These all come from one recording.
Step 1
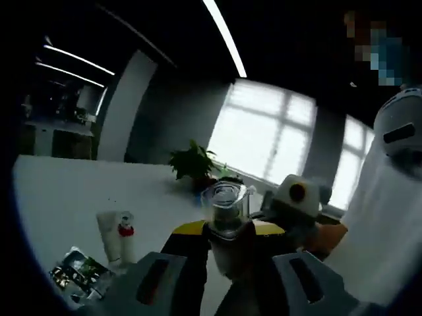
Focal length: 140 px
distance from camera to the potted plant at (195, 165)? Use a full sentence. The distance from the camera to the potted plant at (195, 165) is 1.01 metres.
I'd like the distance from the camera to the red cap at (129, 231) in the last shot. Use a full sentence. The red cap at (129, 231) in the last shot has a depth from the camera of 0.24 metres.
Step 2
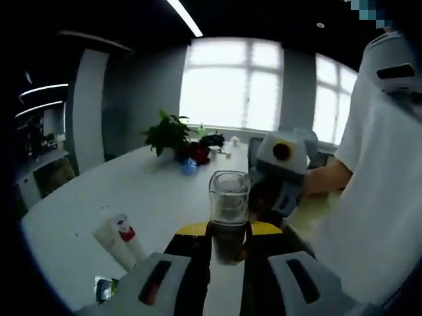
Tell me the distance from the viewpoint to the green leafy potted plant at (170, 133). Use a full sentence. From where the picture was taken, the green leafy potted plant at (170, 133) is about 0.93 metres away.
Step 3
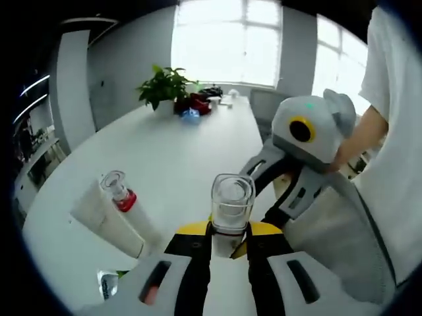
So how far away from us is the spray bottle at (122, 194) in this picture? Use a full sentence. Along the camera's viewing axis, the spray bottle at (122, 194) is 0.16 metres out.
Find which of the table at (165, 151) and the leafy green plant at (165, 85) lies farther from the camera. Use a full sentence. Measured from the camera, the farther of the table at (165, 151) and the leafy green plant at (165, 85) is the leafy green plant.
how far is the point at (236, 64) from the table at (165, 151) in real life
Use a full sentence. The real-world distance between the table at (165, 151) and the point at (236, 64) is approximately 1.93 metres.
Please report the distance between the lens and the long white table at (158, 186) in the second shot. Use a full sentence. From the lens, the long white table at (158, 186) in the second shot is about 0.67 metres away.
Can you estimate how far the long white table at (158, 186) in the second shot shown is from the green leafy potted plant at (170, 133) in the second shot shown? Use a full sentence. A string stretched from the green leafy potted plant at (170, 133) in the second shot shown to the long white table at (158, 186) in the second shot shown would measure 0.43 metres.
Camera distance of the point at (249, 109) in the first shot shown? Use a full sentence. The range from the camera to the point at (249, 109) in the first shot shown is 2.35 metres.
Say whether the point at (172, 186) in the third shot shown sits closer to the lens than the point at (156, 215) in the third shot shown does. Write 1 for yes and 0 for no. 0
